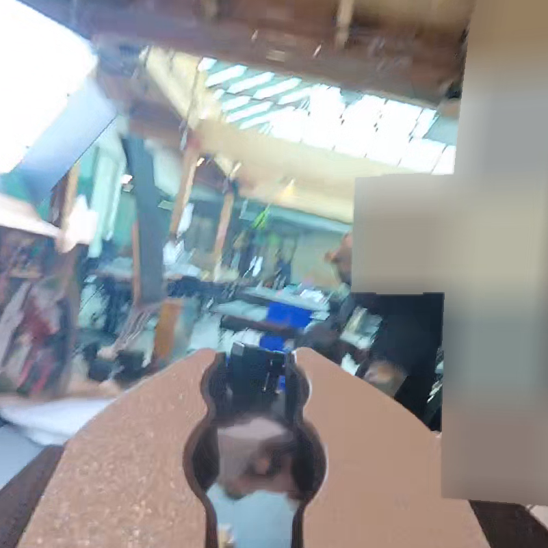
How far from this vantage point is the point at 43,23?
2.549ft

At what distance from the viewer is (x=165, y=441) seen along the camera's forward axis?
91 mm

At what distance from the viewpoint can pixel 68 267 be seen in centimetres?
85.5

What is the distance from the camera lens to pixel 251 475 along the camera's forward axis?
0.44 metres

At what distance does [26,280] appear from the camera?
2.638 feet

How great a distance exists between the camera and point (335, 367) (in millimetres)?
117

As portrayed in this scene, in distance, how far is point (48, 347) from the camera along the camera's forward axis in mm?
838

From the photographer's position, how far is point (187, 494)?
0.258ft

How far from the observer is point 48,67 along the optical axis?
2.750ft
